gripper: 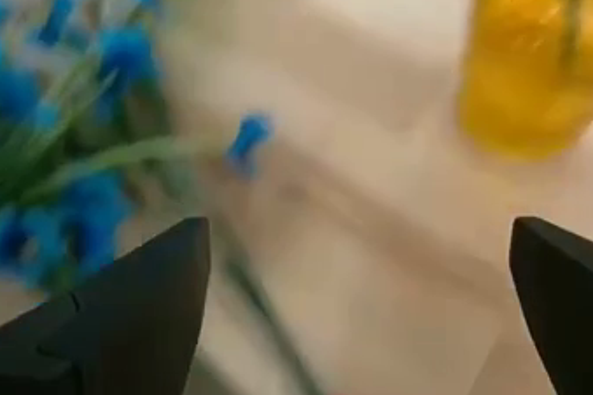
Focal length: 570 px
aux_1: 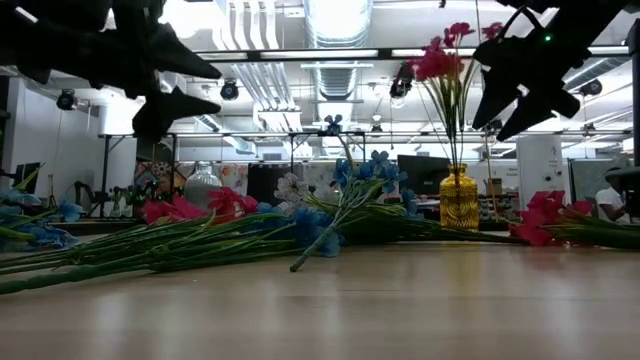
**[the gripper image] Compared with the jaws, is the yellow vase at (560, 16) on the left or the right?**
Right

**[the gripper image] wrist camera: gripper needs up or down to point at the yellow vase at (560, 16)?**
Up

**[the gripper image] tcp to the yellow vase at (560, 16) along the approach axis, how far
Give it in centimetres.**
8.7 centimeters

